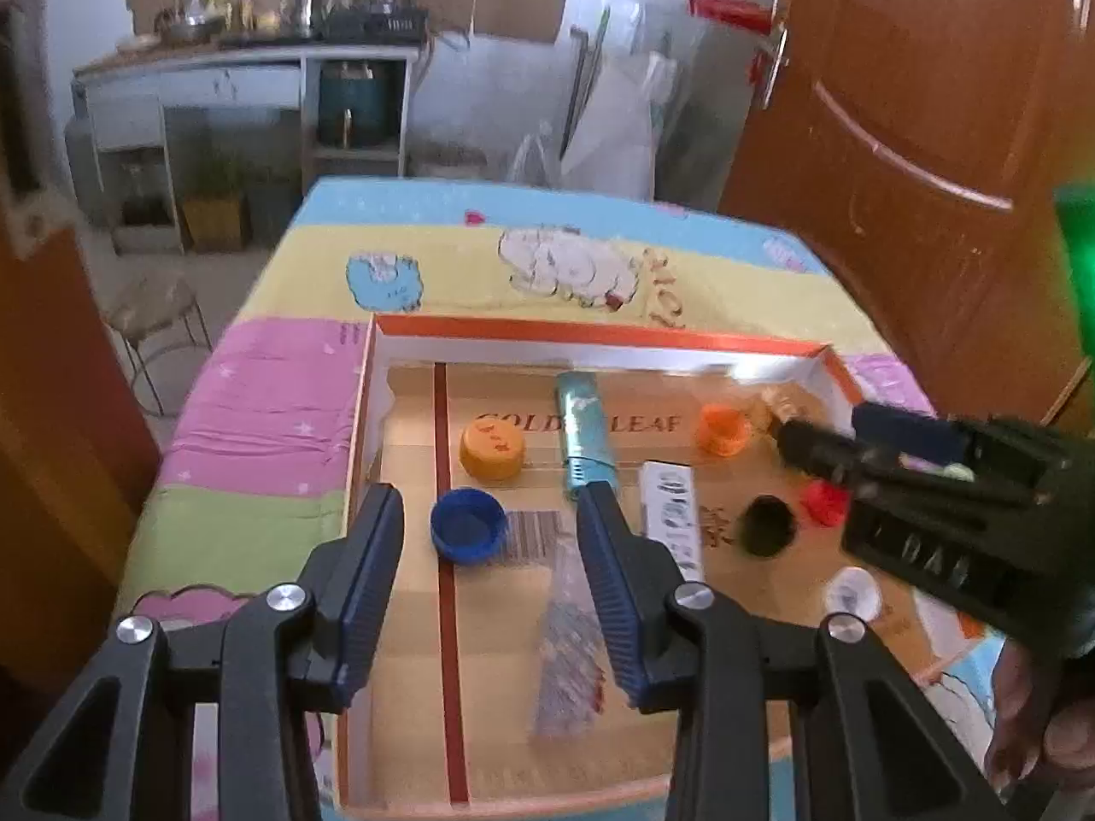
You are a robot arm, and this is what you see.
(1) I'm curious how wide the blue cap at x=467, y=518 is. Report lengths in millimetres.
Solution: 30 mm
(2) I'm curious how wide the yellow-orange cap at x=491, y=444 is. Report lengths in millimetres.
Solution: 29 mm
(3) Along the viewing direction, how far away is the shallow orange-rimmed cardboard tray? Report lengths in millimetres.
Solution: 145 mm
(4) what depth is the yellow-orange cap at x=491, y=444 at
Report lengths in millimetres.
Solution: 231 mm
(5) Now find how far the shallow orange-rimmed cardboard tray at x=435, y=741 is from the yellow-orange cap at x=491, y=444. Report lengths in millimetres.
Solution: 129 mm
